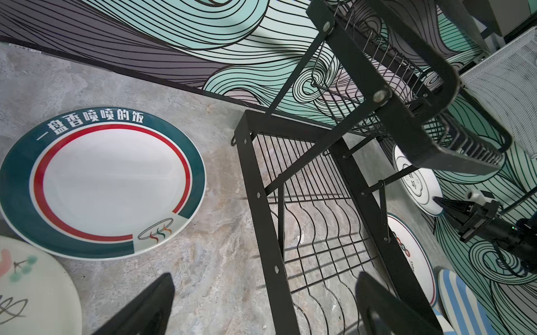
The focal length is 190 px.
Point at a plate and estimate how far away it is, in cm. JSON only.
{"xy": [103, 173], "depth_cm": 23.8}
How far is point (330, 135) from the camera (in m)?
0.181
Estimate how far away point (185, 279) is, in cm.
22.9
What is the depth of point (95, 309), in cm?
18.3
